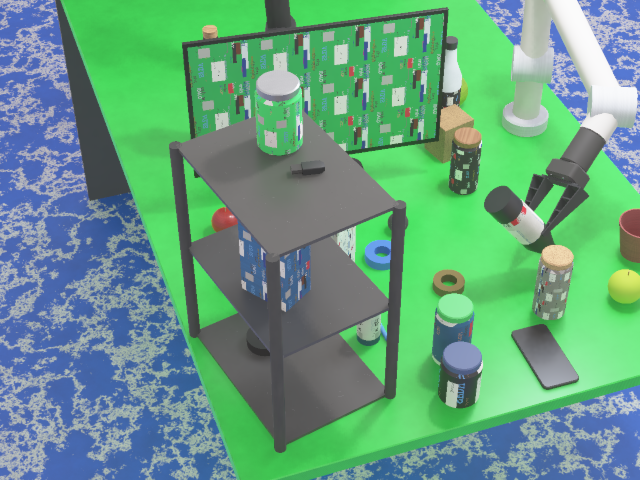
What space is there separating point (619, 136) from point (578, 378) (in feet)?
6.29

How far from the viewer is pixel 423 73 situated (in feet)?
8.14

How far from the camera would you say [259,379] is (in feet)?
7.29

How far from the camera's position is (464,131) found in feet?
8.35

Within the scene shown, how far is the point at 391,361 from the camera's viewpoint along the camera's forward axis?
2.13 meters

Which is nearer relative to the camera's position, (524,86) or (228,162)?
(228,162)

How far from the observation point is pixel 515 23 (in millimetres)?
4478

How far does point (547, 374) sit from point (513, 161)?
627 mm

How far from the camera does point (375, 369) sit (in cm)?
224.8

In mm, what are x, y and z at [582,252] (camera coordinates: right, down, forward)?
(527, 25, 2478)

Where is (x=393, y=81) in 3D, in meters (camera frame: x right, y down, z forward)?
(0.147, -0.318, 2.475)

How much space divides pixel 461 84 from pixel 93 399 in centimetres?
123.6

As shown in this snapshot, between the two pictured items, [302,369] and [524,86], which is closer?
[302,369]

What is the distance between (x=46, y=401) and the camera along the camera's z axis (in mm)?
3161

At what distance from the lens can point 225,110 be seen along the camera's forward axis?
2.42 meters

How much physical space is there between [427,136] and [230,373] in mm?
699

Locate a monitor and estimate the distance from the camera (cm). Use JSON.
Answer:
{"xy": [337, 74], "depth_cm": 243.2}
